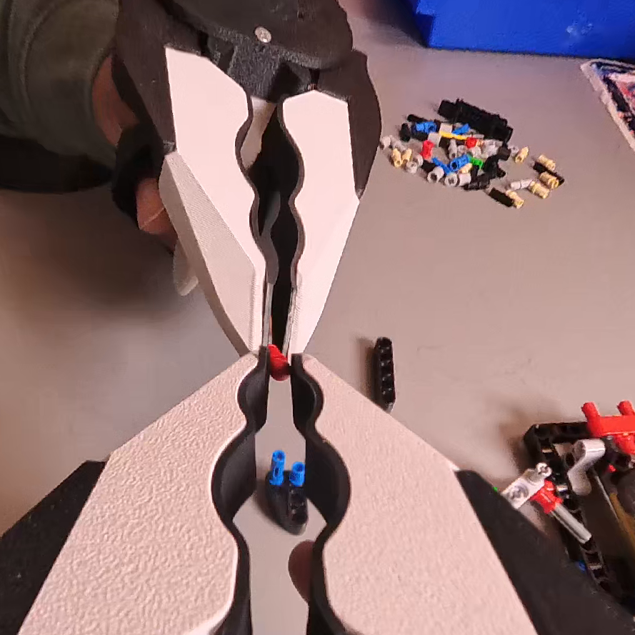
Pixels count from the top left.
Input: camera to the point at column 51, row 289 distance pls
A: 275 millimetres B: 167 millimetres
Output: A
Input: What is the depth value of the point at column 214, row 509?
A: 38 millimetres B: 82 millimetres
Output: B
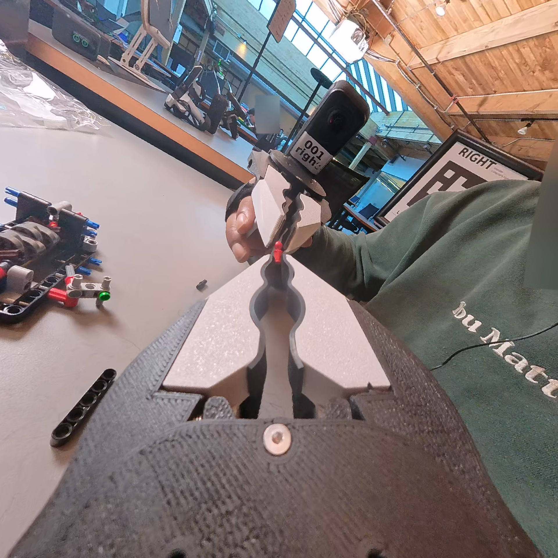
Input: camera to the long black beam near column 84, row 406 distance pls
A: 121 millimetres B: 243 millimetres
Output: A
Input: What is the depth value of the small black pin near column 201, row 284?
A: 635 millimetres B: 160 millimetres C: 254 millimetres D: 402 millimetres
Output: C
